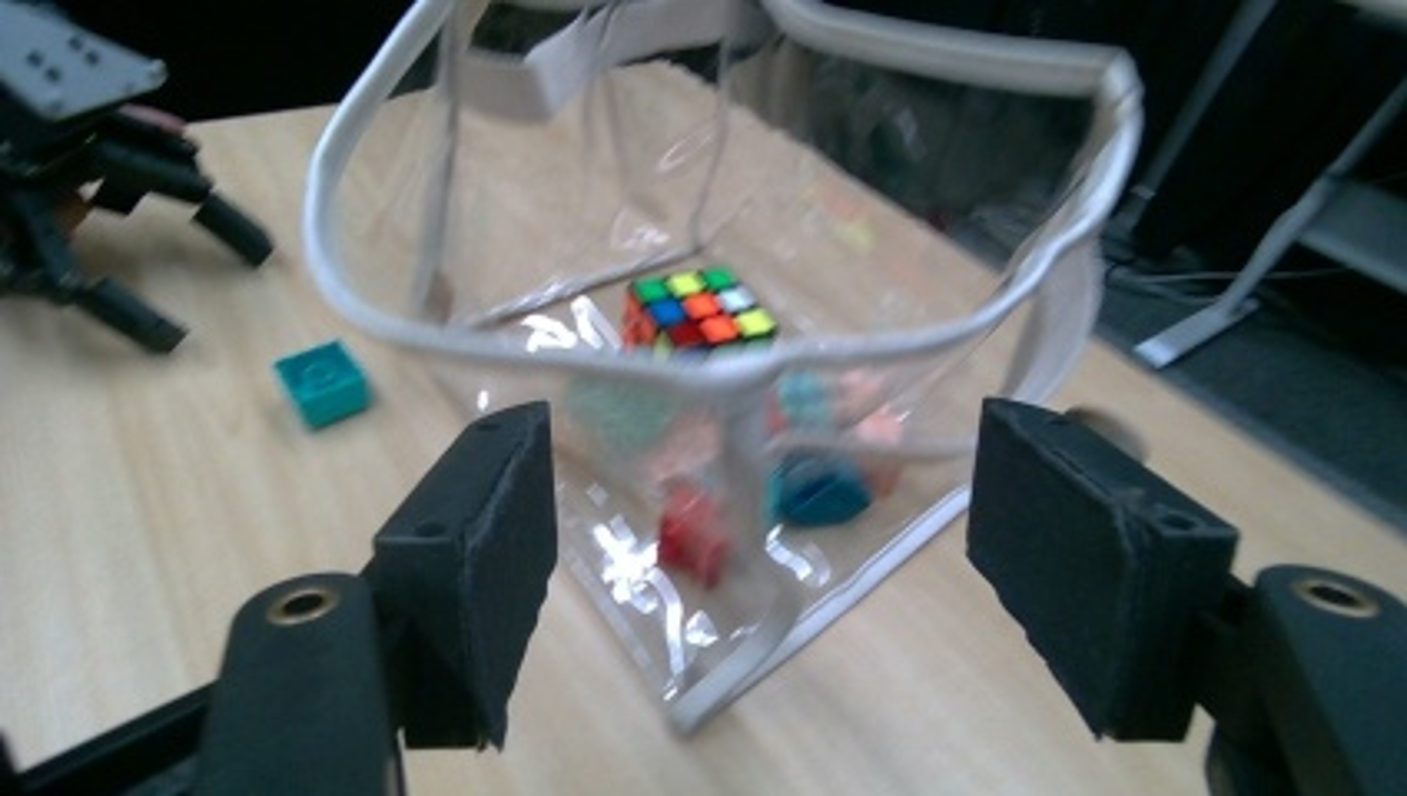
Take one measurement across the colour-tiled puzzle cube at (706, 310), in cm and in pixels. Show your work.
Real span: about 6.8 cm
Endpoints: (625, 310), (764, 310)
Span in pixels = 764 - 625 = 139 px
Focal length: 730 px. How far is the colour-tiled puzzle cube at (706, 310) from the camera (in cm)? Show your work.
Depth = focal length * real span / span in pixels = 730 * 6.8 / 139 = 35.7 cm
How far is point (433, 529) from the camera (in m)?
0.07
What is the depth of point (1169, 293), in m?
1.80
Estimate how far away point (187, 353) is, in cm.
35.9
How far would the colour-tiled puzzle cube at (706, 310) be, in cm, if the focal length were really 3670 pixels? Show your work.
Depth = focal length * real span / span in pixels = 3670 * 6.8 / 139 = 179.5 cm
